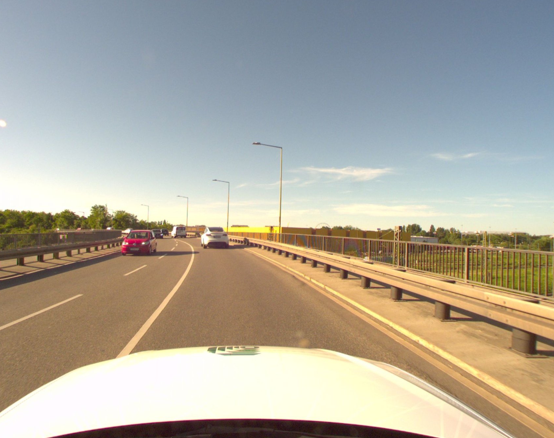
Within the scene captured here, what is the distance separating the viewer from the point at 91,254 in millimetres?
16249

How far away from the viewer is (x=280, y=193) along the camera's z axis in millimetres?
28297

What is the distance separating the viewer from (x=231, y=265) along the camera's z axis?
12.2 metres

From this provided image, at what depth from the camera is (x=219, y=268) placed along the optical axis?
11.3 meters

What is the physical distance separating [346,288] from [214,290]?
3083 mm

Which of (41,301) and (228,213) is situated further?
(228,213)

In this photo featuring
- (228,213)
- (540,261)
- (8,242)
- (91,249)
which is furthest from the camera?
(228,213)

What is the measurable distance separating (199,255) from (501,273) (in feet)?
40.8

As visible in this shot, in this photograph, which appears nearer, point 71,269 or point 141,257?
point 71,269

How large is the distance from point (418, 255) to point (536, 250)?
365 cm

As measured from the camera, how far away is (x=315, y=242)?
64.9 feet

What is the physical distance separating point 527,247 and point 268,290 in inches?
207

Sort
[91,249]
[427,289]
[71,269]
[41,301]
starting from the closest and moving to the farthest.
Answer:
[427,289]
[41,301]
[71,269]
[91,249]

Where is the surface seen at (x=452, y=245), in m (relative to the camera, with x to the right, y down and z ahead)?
(4.58, 0.70, 9.37)

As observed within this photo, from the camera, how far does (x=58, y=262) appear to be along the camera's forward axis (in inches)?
485

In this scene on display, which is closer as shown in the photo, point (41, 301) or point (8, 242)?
point (41, 301)

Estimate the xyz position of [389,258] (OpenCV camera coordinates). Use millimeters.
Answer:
(3944, 1395, 12311)

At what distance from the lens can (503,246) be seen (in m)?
7.77

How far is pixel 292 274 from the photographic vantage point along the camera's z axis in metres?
10.1

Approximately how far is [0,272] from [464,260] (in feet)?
44.7

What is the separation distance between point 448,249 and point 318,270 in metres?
3.57

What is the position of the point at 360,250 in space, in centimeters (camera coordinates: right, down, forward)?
(343, 135, 1437)

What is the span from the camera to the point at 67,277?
893cm
